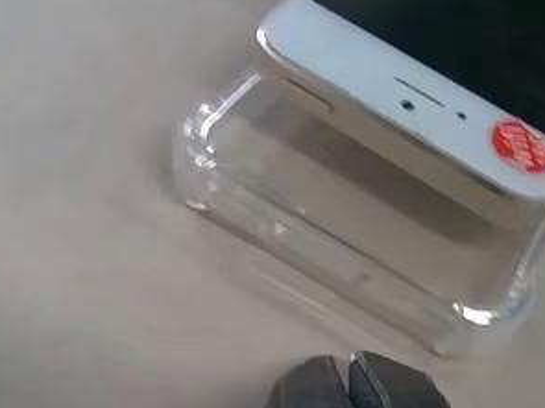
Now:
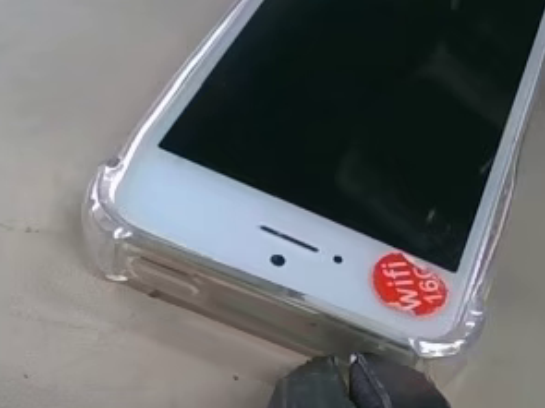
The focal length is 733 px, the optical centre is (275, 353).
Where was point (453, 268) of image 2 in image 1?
out of view
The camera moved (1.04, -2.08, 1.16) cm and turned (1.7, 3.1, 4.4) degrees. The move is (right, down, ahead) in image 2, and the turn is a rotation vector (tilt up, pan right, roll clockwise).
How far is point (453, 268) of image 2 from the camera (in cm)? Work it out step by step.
In image 1: out of view, so can't triangulate
Depth by eye: about 10.9 cm
